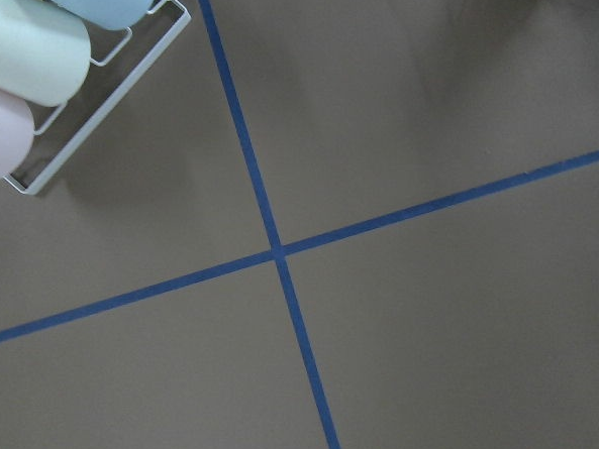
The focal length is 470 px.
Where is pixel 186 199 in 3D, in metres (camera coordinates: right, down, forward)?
(-0.104, -0.023, 0.432)

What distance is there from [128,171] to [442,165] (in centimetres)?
28.8

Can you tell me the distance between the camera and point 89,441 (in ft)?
1.40

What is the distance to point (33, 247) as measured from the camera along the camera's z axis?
1.431ft

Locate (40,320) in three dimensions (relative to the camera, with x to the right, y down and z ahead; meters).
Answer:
(-0.239, 0.089, 0.434)

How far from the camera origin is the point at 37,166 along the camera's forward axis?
43.7cm

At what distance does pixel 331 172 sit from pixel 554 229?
0.669 ft

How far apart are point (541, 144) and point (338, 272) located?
216mm

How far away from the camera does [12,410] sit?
0.43 meters

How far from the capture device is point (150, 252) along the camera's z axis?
0.43 meters

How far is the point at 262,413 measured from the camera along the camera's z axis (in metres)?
0.42

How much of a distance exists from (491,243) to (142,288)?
1.043 ft

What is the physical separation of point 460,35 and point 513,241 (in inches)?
7.61

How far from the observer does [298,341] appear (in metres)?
0.42

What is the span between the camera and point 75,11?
0.33 m

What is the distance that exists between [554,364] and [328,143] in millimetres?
279

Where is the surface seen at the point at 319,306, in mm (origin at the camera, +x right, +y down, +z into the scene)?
(18, 74, 424)

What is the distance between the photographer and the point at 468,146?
16.65 inches
